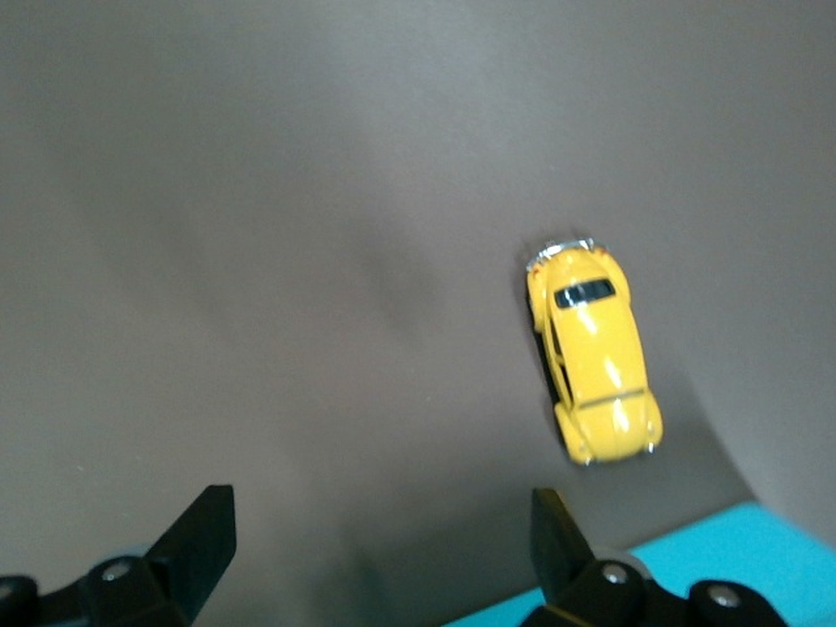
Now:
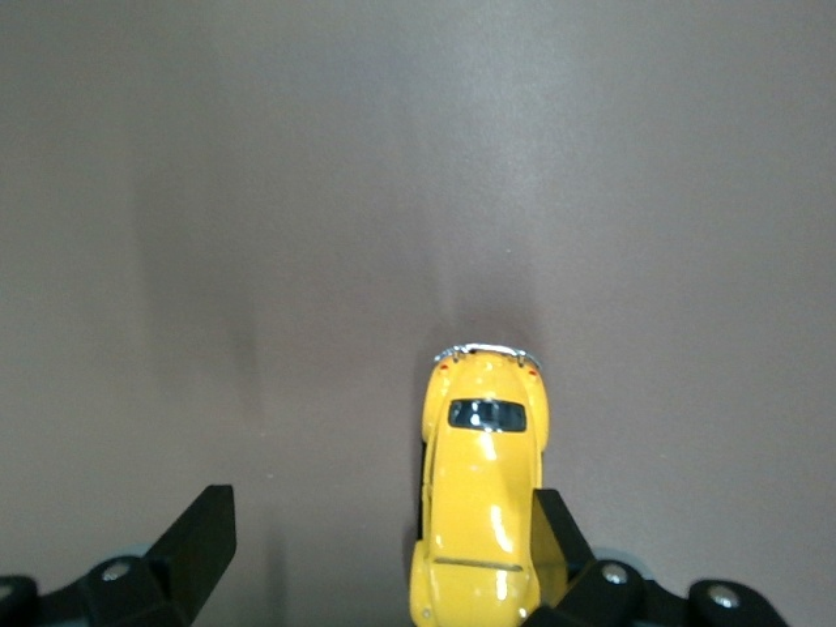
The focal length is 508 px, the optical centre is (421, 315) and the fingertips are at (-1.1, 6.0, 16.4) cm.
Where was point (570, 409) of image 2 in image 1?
[638, 271]
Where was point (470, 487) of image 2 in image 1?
[590, 346]
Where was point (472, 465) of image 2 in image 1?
[586, 331]
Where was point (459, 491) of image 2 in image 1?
[583, 352]
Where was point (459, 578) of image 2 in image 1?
[600, 413]
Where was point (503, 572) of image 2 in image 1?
[632, 397]
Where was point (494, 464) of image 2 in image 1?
[601, 325]
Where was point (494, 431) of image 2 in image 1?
[593, 303]
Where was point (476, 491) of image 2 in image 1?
[596, 347]
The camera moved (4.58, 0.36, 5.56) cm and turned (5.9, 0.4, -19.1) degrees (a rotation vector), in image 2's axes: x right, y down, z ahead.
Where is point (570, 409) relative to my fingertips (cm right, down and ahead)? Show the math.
In image 1: (638, 271)
Lens distortion: small
Without the rotation = (638, 271) rotated by (-5.9, -0.4, 19.1) degrees = (628, 395)
Shift in x = 628 - 570 = 58 px
Pixels from centre = 628 - 421 = 207 px
Depth = (focal length · move right - pixels from centre · move ahead) / shift = (508 · 4.58 - 207 · 5.56) / 58 = (2326.64 - 1150.92) / 58 = 1175.72 / 58 = 20.3 cm
Right of the camera = (x - centre x) · depth / focal length = (570 - 421) · 20.3 / 508 = 6.0 cm
Down from the camera = (y - centre y) · depth / focal length = (409 - 315) · 20.3 / 508 = 3.8 cm
Offset = (right, down, depth) - fingertips = (6.0, 3.8, 20.3) - (-1.1, 6.0, 16.4) = (7.1, -2.2, 3.9) cm
Would the fingertips close on that exact spot? no
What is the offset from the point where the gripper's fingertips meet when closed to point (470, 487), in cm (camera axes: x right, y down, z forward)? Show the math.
In image 1: (590, 346)
Lens distortion: small
Without the rotation = (590, 346) rotated by (-5.9, -0.4, 19.1) degrees = (561, 452)
Shift in x = 561 - 470 = 91 px
Pixels from centre = 561 - 421 = 140 px
Depth = (focal length · move right - pixels from centre · move ahead) / shift = (508 · 4.58 - 140 · 5.56) / 91 = (2326.64 - 778.4) / 91 = 1548.24 / 91 = 17.0 cm
Right of the camera = (x - centre x) · depth / focal length = (470 - 421) · 17.0 / 508 = 1.6 cm
Down from the camera = (y - centre y) · depth / focal length = (487 - 315) · 17.0 / 508 = 5.8 cm
Offset = (right, down, depth) - fingertips = (1.6, 5.8, 17.0) - (-1.1, 6.0, 16.4) = (2.7, -0.2, 0.6) cm
Would the fingertips close on that exact spot? maybe
